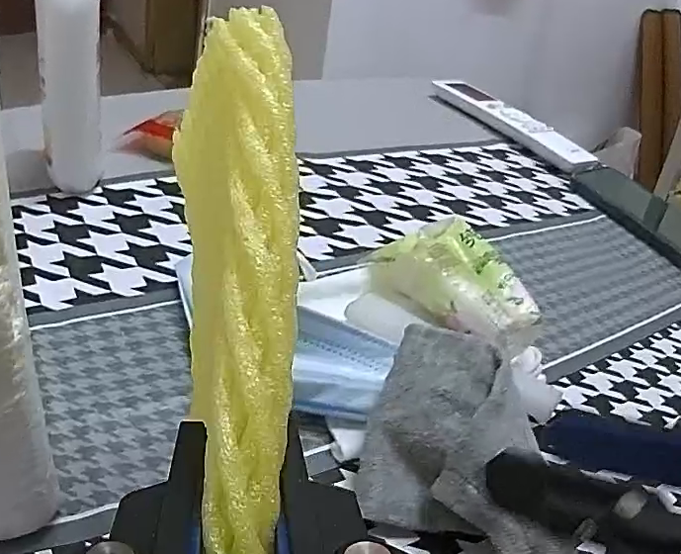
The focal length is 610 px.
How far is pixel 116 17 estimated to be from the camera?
3118 mm

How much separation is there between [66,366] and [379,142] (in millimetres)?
324

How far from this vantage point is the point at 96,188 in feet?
1.18

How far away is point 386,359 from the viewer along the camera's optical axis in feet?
0.82

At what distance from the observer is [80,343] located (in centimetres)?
25.1

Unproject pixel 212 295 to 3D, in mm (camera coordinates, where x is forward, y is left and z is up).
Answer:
(97, 21, -3)

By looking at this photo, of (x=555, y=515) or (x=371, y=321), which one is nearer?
(x=555, y=515)

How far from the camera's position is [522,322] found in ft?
0.85

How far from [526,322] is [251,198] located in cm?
19.1

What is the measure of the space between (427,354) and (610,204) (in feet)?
1.02

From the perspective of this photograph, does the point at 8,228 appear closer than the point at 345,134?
Yes

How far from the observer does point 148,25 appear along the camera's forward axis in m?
2.59

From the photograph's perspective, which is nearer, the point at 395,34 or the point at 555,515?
the point at 555,515

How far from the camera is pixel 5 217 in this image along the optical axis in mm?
123

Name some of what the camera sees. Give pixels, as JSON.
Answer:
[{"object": "yellow foam net sleeve", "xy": [239, 276]}]

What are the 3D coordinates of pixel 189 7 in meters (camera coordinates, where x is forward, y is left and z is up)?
(2.589, 0.669, 1.269)

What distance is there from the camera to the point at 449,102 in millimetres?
607

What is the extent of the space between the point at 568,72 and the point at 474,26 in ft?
1.66
